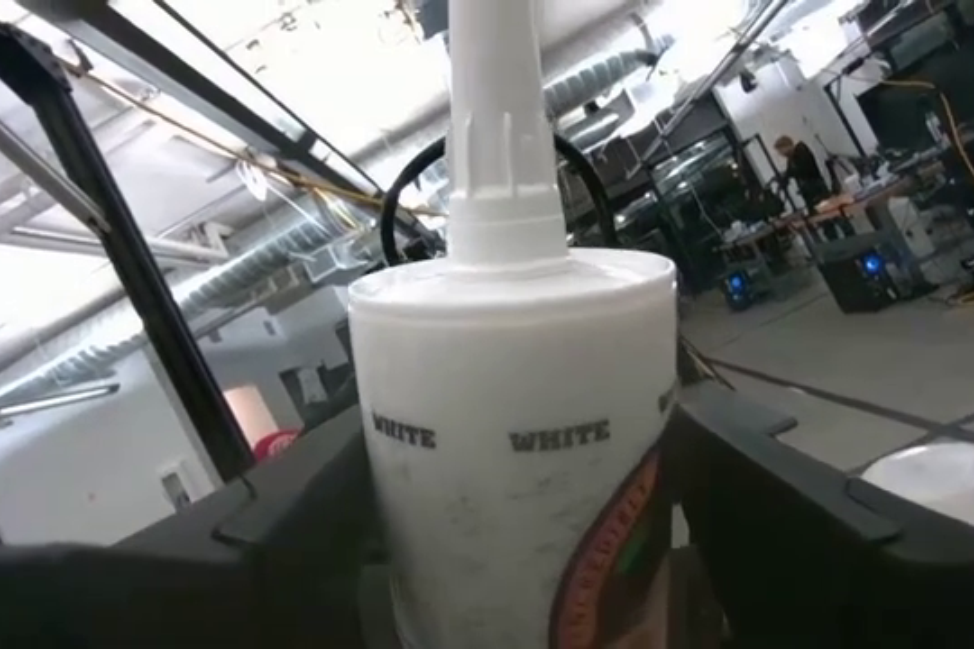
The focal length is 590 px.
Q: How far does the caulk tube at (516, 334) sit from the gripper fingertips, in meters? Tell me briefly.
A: Right now, the caulk tube at (516, 334) is 0.040 m from the gripper tips.
